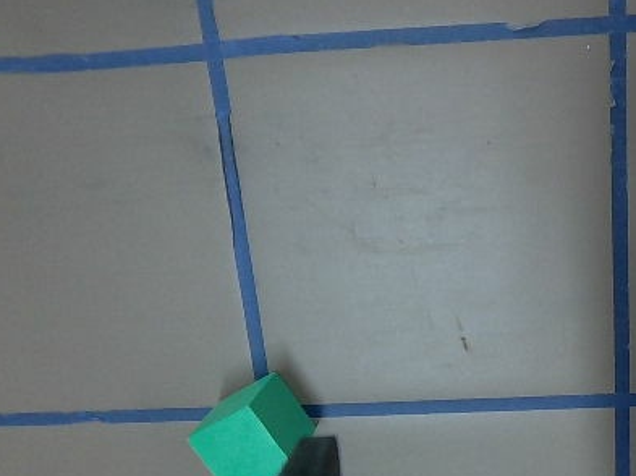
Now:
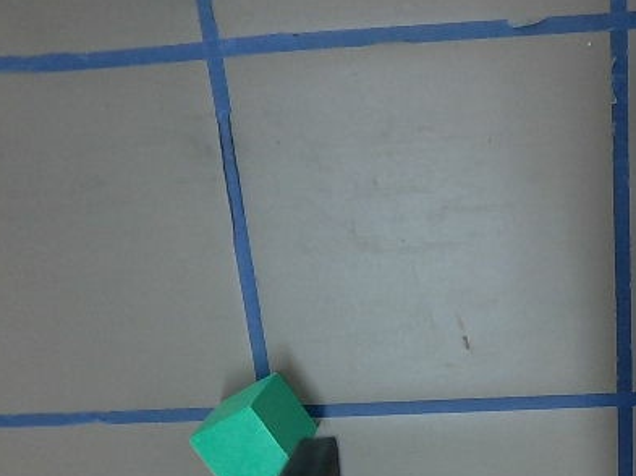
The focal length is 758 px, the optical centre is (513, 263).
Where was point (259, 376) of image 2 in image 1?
[258, 376]
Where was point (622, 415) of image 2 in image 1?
[619, 416]
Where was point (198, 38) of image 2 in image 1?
[198, 39]
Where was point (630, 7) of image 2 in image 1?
[629, 10]
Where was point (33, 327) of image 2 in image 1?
[32, 327]
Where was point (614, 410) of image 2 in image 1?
[611, 411]
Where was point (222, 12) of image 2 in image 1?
[222, 13]
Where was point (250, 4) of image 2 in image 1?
[250, 5]
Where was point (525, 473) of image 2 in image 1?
[523, 474]
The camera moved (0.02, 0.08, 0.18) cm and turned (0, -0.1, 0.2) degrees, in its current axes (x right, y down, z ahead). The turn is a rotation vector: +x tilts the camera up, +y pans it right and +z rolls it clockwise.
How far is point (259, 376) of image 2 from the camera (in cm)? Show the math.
Match in image 1: (258, 376)
Lens distortion: small
With the camera's turn undone = (258, 376) rotated by (0, 0.1, -0.2) degrees = (260, 377)
Shift in x = 260 - 259 = 1 px, too small to triangulate
Estimated depth ≈ 50.4 cm
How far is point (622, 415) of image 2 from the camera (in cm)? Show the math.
Match in image 1: (619, 416)
Lens distortion: small
With the camera's turn undone = (619, 416) rotated by (0, 0.1, -0.2) degrees = (621, 416)
Shift in x = 621 - 622 = -1 px, too small to triangulate
Estimated depth ≈ 50.1 cm
